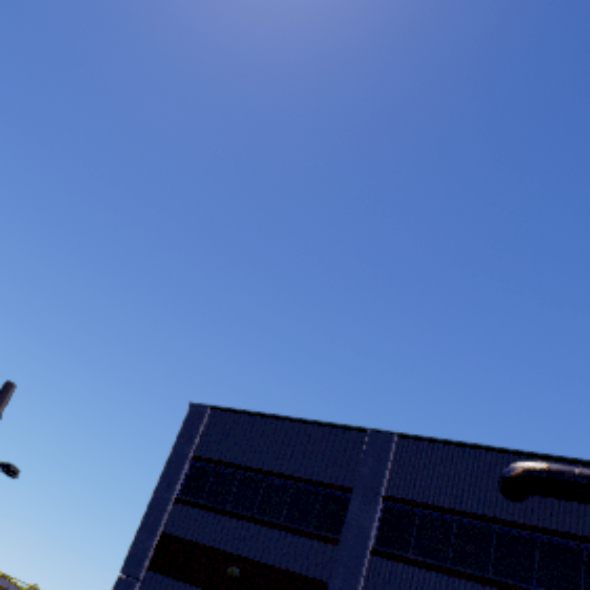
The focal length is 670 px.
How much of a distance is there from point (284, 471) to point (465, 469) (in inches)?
249

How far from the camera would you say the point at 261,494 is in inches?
1033

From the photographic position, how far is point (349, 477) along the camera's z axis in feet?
83.5

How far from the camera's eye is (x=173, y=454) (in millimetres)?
28266

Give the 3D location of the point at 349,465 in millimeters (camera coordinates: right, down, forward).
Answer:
(1587, 6179, 25756)

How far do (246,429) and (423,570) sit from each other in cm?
849

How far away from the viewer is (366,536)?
934 inches

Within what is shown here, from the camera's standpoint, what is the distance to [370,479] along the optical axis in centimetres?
2492

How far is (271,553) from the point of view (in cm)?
2452

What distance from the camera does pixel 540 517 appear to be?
74.7 feet

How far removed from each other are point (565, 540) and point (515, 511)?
4.87 feet

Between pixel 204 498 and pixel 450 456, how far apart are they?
30.4 ft

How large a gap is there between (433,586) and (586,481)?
5.41 m

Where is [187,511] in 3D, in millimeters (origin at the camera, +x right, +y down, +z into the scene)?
(-4476, 8556, 26606)

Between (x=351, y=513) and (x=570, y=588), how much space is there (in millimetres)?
6384

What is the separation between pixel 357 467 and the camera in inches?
1008

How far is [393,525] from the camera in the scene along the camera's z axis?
78.9 feet

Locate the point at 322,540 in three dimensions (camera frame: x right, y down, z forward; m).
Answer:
(0.57, 8.43, 24.29)
